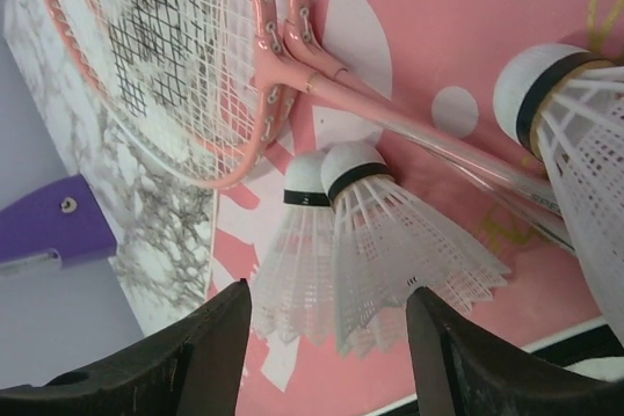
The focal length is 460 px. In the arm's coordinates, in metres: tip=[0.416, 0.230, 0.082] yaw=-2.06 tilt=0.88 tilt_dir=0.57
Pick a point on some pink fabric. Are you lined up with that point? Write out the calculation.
Pink fabric: at (455, 14)
Where the gripper would land if lowered straight down: (339, 287)
Error right in the picture ~ 0.006 m
Error up in the picture ~ 0.081 m
Picture right, in the arm's axes = (cos(yaw), sin(yaw)) = (cos(-2.06), sin(-2.06)) = (-0.470, -0.883)
Picture up, in the arm's axes = (-sin(yaw), cos(yaw)) = (0.883, -0.470)
Move = error right * picture right + error up * picture up = 0.006 * (-0.470, -0.883) + 0.081 * (0.883, -0.470) = (0.069, -0.043) m
Goal = tip + move = (0.416, 0.230) + (0.069, -0.043) = (0.485, 0.187) m
Distance to move = sqrt(0.069**2 + (-0.043)**2) = 0.081 m
Lined up (within 0.02 m)? 0.081 >= 0.02, so no
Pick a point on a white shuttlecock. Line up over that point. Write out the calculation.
White shuttlecock: at (623, 136)
Where the gripper would land if lowered straight down: (339, 287)
Error right in the picture ~ 0.070 m
Error up in the picture ~ 0.064 m
Picture right, in the arm's axes = (cos(yaw), sin(yaw)) = (cos(-2.06), sin(-2.06)) = (-0.470, -0.883)
Picture up, in the arm's axes = (-sin(yaw), cos(yaw)) = (0.883, -0.470)
Move = error right * picture right + error up * picture up = 0.070 * (-0.470, -0.883) + 0.064 * (0.883, -0.470) = (0.024, -0.092) m
Goal = tip + move = (0.416, 0.230) + (0.024, -0.092) = (0.440, 0.138) m
Distance to move = sqrt(0.024**2 + (-0.092)**2) = 0.095 m
Lined up to begin with (within 0.02 m)? 0.095 >= 0.02, so no
